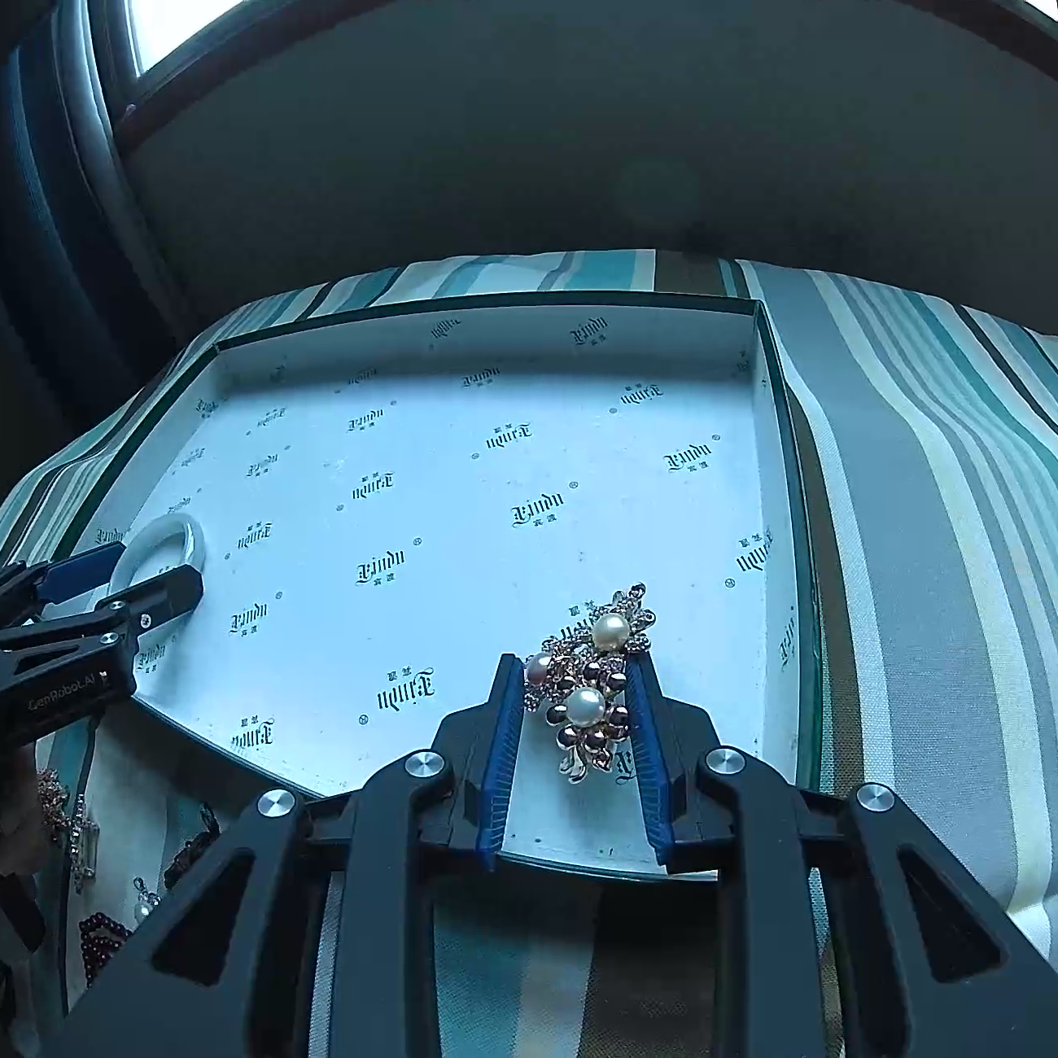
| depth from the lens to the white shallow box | 185 millimetres |
